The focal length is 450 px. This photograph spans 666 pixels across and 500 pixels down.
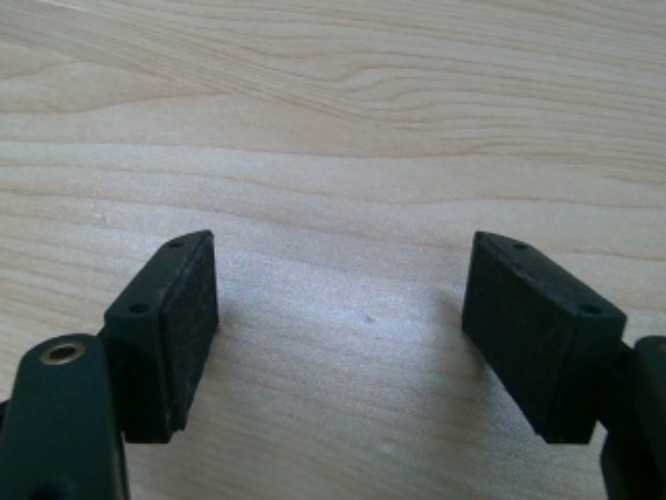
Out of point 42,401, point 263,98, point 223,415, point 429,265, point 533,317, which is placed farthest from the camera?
point 263,98

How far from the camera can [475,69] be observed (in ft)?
0.516

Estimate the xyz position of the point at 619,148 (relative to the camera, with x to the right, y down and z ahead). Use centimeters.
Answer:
(8.8, -3.1, 14.5)

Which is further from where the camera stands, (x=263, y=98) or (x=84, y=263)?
(x=263, y=98)

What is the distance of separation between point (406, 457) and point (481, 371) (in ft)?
0.088

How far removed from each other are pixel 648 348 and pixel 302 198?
0.283ft

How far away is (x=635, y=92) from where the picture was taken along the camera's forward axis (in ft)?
0.514

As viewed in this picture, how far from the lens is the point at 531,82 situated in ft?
0.513

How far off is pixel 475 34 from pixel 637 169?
0.235ft

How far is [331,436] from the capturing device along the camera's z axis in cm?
9.9

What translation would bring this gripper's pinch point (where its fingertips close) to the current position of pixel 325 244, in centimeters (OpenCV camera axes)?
(-0.4, -0.8, 0.9)

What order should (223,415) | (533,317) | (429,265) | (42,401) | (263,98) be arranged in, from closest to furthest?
(42,401) < (533,317) < (223,415) < (429,265) < (263,98)

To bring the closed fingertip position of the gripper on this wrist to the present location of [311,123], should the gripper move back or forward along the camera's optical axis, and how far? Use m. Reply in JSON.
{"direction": "forward", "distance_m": 0.029}

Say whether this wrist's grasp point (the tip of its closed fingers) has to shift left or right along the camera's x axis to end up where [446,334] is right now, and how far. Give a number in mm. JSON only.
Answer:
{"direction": "right", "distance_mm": 26}

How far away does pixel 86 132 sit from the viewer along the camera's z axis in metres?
0.135

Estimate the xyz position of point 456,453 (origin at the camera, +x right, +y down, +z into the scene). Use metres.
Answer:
(0.027, 0.044, 0.099)

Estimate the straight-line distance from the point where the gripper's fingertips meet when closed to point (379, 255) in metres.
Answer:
0.015

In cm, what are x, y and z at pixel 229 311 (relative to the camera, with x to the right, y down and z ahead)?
(-2.6, 1.5, 11.1)

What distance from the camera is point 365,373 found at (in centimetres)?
10.6

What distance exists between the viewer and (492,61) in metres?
0.160

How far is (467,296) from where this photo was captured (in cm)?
10.9

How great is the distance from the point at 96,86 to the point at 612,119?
0.552 ft

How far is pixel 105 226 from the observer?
12.0 cm

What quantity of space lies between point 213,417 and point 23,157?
97 mm

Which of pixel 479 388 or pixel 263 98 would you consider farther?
pixel 263 98

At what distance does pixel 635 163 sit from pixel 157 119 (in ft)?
0.485

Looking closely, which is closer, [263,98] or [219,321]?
[219,321]
